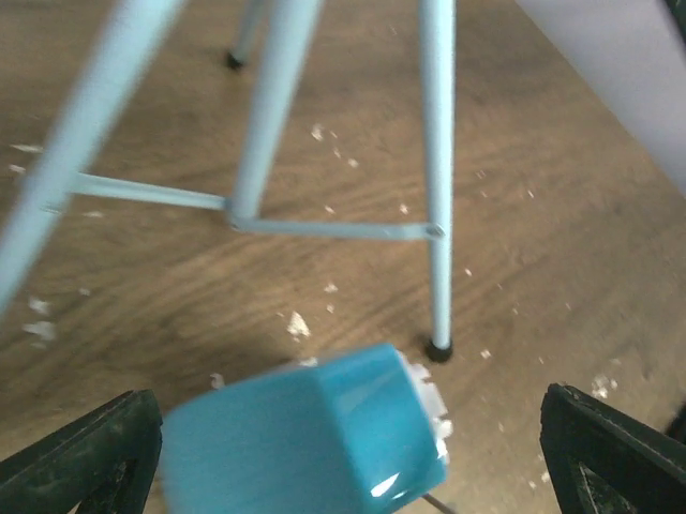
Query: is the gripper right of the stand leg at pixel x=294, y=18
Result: Yes
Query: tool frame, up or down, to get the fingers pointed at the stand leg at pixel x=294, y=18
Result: Up
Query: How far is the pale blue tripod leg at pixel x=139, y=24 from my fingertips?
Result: About 12.7 centimetres
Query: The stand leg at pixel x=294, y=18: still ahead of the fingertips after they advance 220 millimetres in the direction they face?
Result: No
